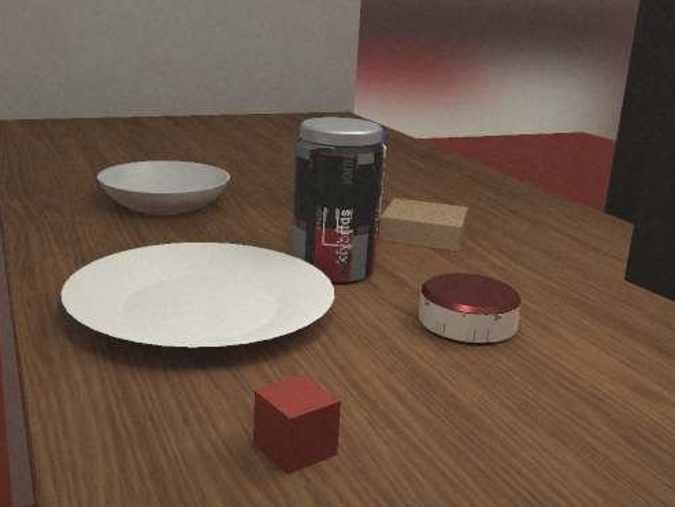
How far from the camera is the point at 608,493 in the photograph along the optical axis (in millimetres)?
478

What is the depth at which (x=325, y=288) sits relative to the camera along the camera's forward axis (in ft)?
2.295

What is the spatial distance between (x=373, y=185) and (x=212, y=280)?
0.178 meters

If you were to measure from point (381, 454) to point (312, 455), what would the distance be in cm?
4.7

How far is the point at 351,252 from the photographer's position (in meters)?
0.750

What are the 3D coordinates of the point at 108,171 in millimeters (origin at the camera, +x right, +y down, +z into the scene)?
(-292, -104, 978)

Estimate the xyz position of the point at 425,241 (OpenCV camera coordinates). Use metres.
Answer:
(0.099, -0.013, 0.885)

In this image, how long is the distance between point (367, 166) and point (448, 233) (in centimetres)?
18.6

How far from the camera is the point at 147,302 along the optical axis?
2.256 ft

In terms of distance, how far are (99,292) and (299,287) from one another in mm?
179

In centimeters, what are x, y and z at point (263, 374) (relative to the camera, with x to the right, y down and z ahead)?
(-5.6, 9.1, 58.7)

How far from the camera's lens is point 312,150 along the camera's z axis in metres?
0.722

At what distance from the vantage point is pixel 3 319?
157.8 centimetres

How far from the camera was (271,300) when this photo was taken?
0.708 metres

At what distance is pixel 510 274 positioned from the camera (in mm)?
821

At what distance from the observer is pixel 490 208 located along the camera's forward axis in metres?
1.055

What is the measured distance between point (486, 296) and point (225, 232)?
1.146 feet
